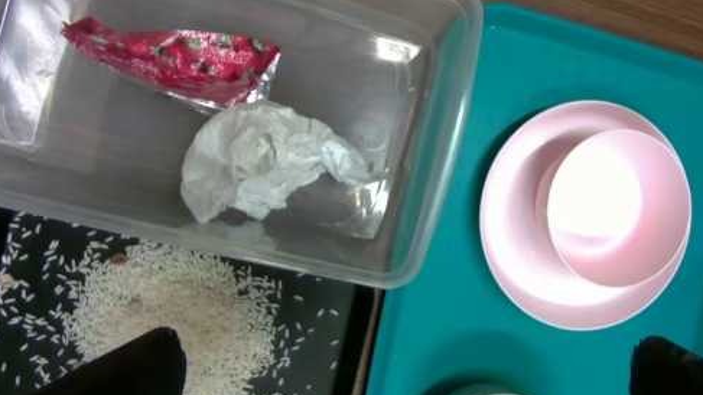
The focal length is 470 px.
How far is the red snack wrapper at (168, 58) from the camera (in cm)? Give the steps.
Real span ≈ 4.3 cm
Opposite edges: (164, 93), (172, 30)
Span in pixels = √((172 - 164)² + (93 - 30)²) = 64 px
Depth = focal length × real span / span in pixels = 470 × 4.3 / 64 = 31.6 cm
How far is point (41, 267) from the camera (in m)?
0.330
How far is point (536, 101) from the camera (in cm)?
39.1
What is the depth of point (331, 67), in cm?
36.2
